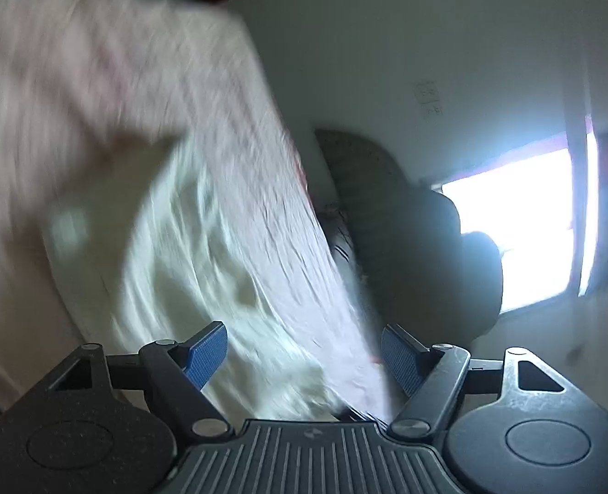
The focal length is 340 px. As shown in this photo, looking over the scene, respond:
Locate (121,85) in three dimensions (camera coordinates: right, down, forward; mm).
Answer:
(-137, -120, 210)

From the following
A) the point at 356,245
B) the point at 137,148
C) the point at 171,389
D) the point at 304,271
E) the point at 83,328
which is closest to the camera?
the point at 171,389

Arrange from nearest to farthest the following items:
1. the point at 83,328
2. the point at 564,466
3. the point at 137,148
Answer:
the point at 564,466
the point at 83,328
the point at 137,148

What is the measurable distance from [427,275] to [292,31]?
1.34 metres

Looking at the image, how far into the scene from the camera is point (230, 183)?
354 millimetres

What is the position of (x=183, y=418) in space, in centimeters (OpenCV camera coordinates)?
(-2.5, 3.5, 6.2)

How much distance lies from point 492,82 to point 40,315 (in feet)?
5.52

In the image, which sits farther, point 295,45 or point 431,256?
point 431,256

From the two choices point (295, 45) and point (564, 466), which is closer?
point (564, 466)

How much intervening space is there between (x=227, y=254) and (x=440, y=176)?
142.9cm

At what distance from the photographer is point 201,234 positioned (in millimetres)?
255

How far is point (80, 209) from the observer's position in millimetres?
160

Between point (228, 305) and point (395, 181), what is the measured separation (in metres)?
1.34

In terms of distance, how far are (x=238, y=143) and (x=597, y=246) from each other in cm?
224.5

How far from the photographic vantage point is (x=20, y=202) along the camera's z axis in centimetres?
12.2

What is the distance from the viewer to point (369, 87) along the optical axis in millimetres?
1318

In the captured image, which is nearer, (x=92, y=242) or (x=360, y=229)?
(x=92, y=242)

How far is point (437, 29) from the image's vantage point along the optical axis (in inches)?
45.96

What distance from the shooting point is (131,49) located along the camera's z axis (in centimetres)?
22.1

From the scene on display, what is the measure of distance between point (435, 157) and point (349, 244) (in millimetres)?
571

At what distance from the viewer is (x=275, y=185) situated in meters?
0.51

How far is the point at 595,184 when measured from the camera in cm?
140.0

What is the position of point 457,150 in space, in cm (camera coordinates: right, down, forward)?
(70.1, -44.6, 141.9)
